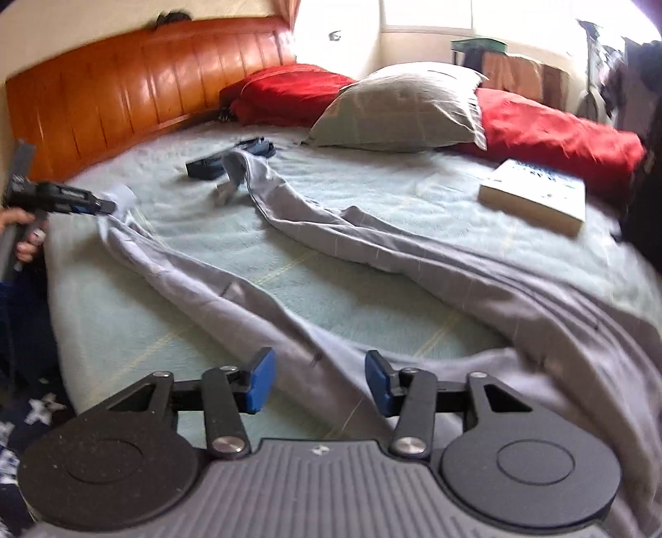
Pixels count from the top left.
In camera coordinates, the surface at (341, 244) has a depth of 30.9 cm.
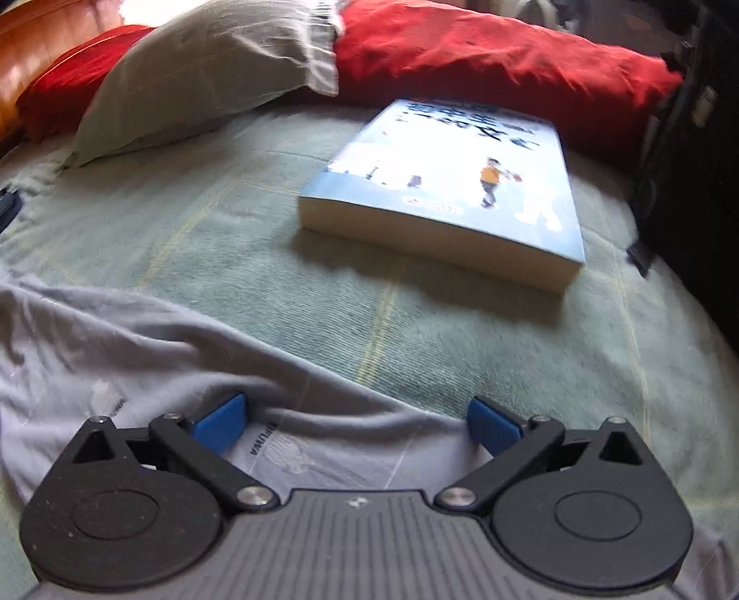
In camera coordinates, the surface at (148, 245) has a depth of 21.5 cm.
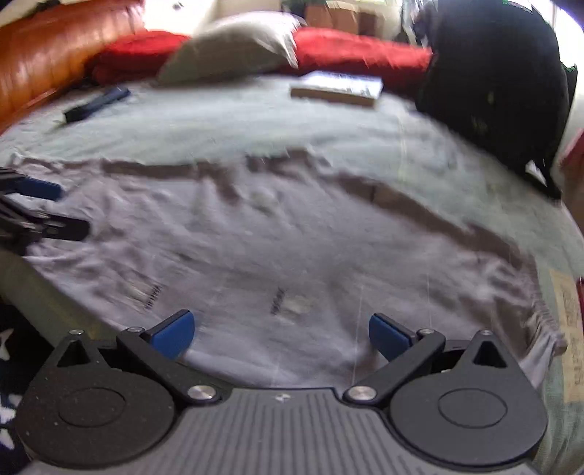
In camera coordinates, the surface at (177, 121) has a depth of 37.1 cm.
